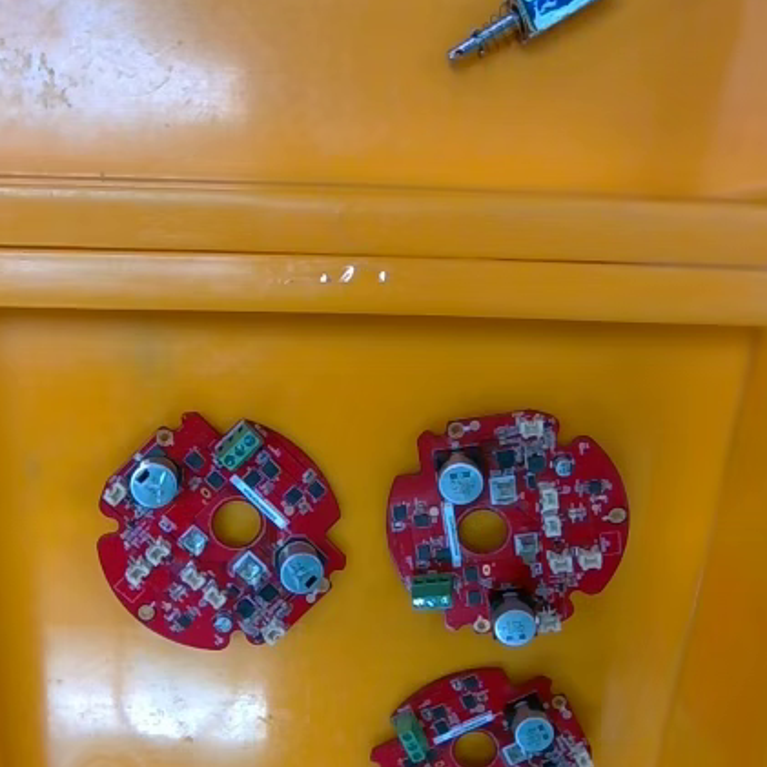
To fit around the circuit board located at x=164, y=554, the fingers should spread 91 millimeters.
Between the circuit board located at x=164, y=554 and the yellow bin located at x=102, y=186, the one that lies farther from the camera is the circuit board.
